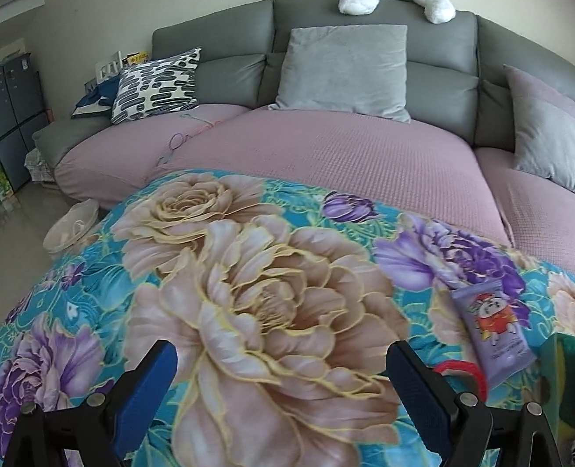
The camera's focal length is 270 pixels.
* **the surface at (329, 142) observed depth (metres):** 0.518
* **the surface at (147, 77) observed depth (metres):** 0.900
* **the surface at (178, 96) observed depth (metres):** 0.927
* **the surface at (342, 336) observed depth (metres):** 0.210
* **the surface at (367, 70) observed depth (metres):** 0.653
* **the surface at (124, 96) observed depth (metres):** 0.897
